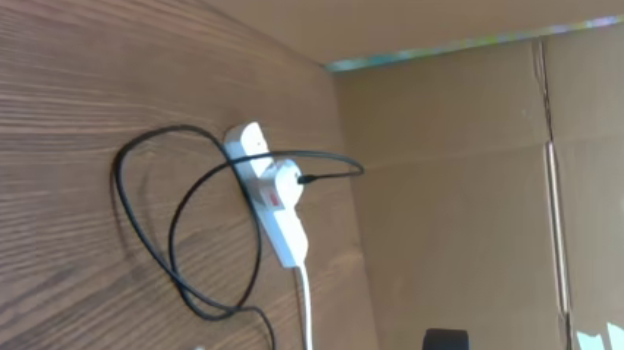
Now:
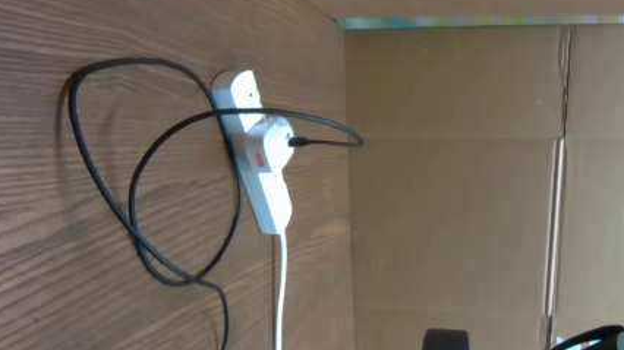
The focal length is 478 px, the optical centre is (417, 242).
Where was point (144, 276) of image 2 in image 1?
[187, 314]
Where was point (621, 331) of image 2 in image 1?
moved
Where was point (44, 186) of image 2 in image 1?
[101, 243]
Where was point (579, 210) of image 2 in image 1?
[577, 206]
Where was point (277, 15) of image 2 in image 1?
[271, 70]
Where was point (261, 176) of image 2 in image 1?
[276, 214]
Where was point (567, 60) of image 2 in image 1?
[543, 69]
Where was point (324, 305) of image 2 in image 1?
[349, 330]
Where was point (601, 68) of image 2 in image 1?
[576, 71]
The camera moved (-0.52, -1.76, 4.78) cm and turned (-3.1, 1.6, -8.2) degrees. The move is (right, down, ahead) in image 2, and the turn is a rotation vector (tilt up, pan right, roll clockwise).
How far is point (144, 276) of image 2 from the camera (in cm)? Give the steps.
Same point in image 1: (187, 314)
Lens distortion: small
With the camera's turn undone = (187, 314) rotated by (3.1, -1.6, 8.2) degrees = (165, 254)
Parallax in y = 254 − 276 = -22 px
Pixels from centre = 254 − 242 = 12 px
Depth = (focal length × move down − pixels from centre × move ahead) ÷ parallax = (478 × (-1.76) − 12 × 4.78) ÷ (-22) = (-841.28 − 57.36) ÷ (-22) = -898.64 ÷ (-22) = 40.8 cm
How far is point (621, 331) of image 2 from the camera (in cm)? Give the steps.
Same point in image 1: it moved, so can't triangulate
Depth by eye ≈ 26.6 cm
